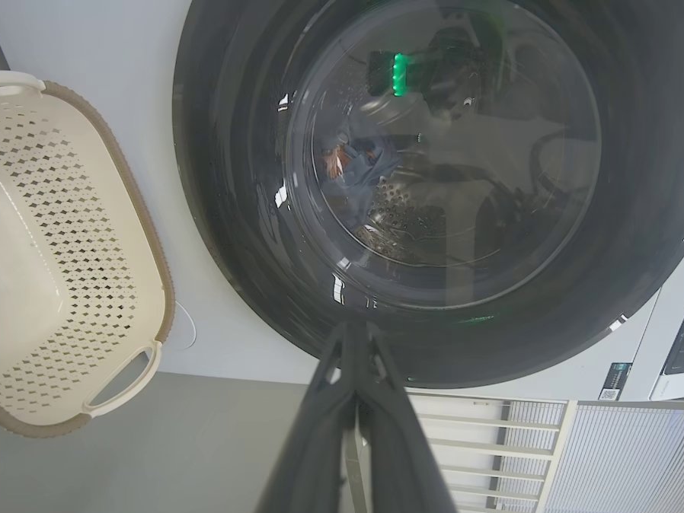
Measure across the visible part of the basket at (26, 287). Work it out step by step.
Physical size ≈ 28.5 cm
Edge pixels: (26, 74), (26, 434)
Apparent size = 434 - 74 = 360 px
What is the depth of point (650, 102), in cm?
25.8
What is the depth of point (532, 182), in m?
0.327
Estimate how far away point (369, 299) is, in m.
0.396
